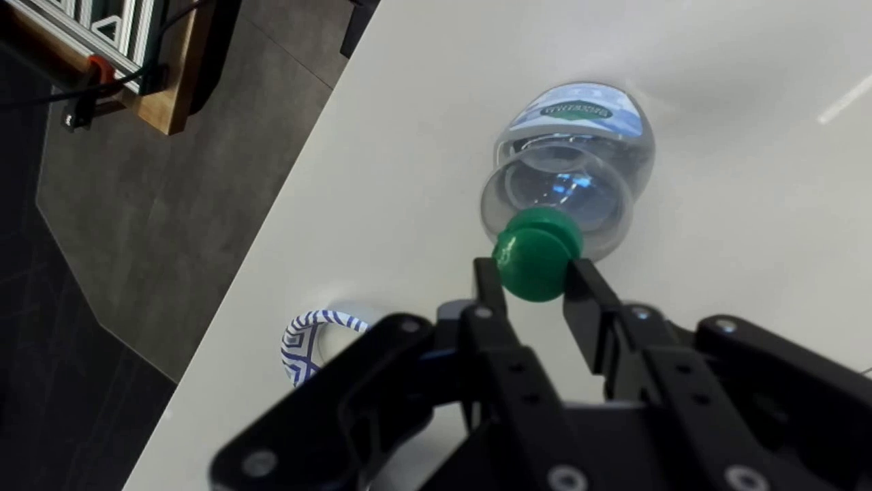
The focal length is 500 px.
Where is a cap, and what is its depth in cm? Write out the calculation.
Pixel: (537, 246)
Endpoints: (515, 294), (555, 209)
Span in the image = sqrt((555 - 515)^2 + (294 - 209)^2) = 94 px
Physical span: about 3.5 cm
Distance from the camera = focal length * physical span / span in the image = 500 * 3.5 / 94 = 18.6 cm
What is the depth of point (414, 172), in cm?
44.0
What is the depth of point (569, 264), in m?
0.168
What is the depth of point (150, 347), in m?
2.246
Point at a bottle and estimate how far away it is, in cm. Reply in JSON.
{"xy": [573, 152], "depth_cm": 22.2}
